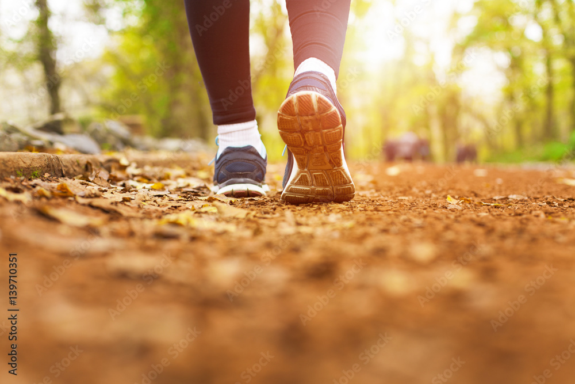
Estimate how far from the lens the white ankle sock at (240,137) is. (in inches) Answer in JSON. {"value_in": 32.3}
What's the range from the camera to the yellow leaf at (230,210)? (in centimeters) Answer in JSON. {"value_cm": 61.2}
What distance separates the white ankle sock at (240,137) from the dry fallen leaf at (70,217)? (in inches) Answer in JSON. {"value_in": 14.7}
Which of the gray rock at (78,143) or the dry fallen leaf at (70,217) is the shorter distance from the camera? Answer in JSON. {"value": "dry fallen leaf"}
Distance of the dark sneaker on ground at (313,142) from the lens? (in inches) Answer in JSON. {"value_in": 26.1}
